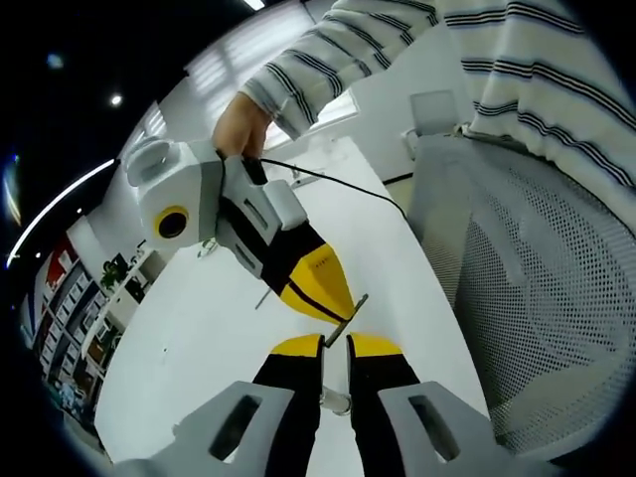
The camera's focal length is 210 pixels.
[INFO] depth gap the surface at (381, 321) vs the surface at (319, 261): 118 mm.
[INFO] estimated depth of the surface at (458, 263): 247 mm.
[INFO] farther from viewpoint the surface at (237, 80) vs the surface at (273, 327): The surface at (237, 80).
[INFO] lens-to-surface at (429, 115) distance: 1427 mm.
[INFO] the surface at (237, 80) to the surface at (381, 321) straight line: 2845 mm.
[INFO] depth of the surface at (466, 382): 135 mm.
